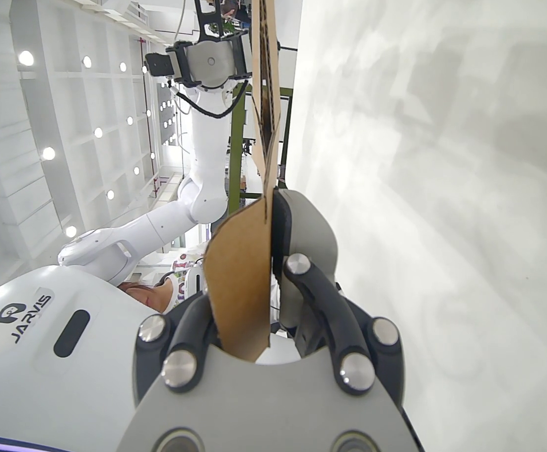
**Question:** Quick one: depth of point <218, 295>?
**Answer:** ~73 mm

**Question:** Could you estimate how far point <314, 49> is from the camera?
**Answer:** ~456 mm

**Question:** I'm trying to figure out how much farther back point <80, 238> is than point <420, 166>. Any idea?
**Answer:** ~292 mm

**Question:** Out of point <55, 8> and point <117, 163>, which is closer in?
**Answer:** point <55, 8>

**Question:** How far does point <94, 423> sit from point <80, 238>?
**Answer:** ~380 mm

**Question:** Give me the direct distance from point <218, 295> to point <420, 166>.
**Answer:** ~228 mm

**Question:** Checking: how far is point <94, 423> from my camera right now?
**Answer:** ~275 mm

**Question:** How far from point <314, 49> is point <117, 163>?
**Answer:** ~6825 mm

